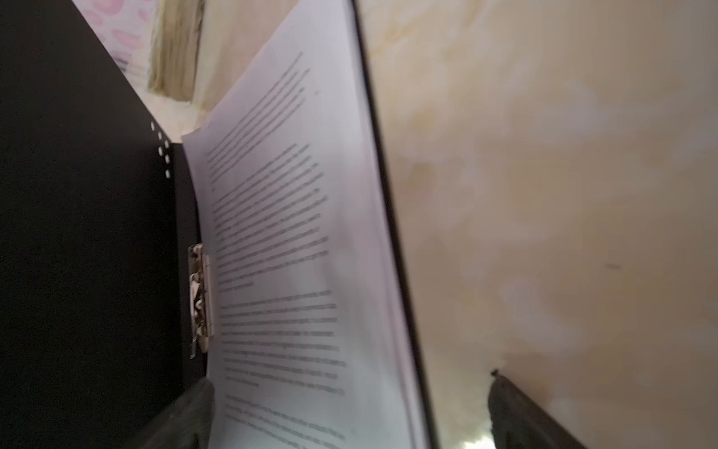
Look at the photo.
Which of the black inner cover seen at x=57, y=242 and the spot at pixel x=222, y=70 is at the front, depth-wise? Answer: The black inner cover seen at x=57, y=242
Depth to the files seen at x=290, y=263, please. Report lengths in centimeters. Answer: 17.5 cm
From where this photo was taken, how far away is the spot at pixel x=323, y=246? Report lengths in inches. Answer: 6.2 in
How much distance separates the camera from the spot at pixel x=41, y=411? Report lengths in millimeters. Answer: 112 mm
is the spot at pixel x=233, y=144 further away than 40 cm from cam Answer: No
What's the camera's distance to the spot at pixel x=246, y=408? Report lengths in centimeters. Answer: 20.2 cm
